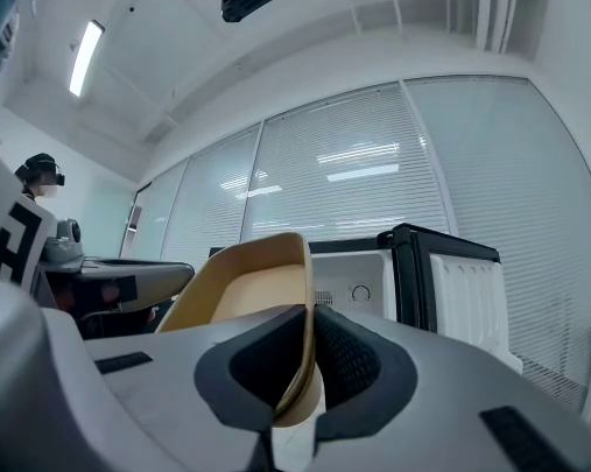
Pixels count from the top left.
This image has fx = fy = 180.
the depth at point [343, 182]?
Options: 512 mm | 854 mm | 1426 mm
-> 854 mm
Find the depth of point [358, 191].
Options: 1622 mm | 806 mm
-> 806 mm
How far from the camera would you say point [154, 240] is?
Options: 1711 mm | 3687 mm | 2512 mm
-> 1711 mm
What is the distance between the camera and point [183, 215]?
Options: 2766 mm | 1498 mm | 811 mm
-> 1498 mm
Length of the straight line joining point [205, 307] and point [358, 191]?
Options: 1279 mm | 805 mm
-> 805 mm
Estimate the distance from the camera to point [465, 189].
Options: 803 mm | 393 mm | 562 mm
-> 562 mm
Are the camera and point [201, 132] separated by more than 4000 mm?
Options: No | Yes
-> No
